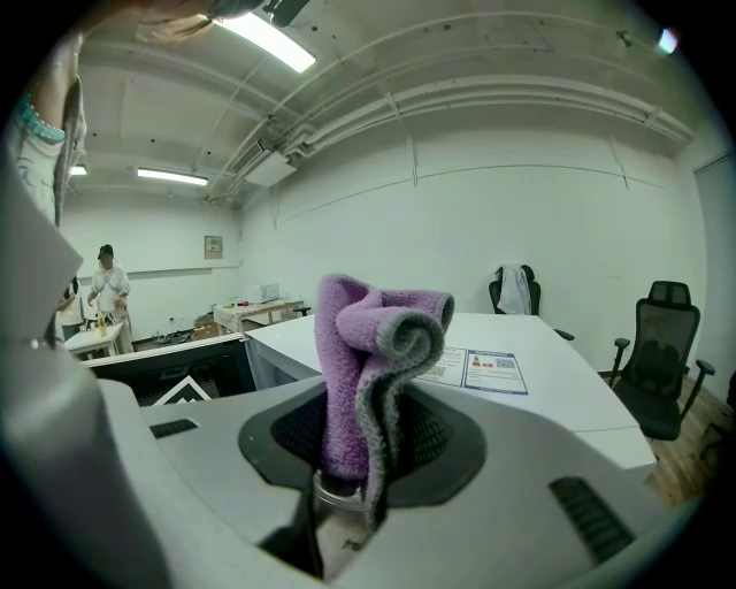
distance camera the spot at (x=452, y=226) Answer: 157.2cm.
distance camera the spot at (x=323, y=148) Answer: 226.6cm.
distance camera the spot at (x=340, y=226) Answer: 222.9cm.
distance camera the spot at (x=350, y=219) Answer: 215.0cm.
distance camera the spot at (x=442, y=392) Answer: 8.0cm.
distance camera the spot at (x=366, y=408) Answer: 7.8cm.
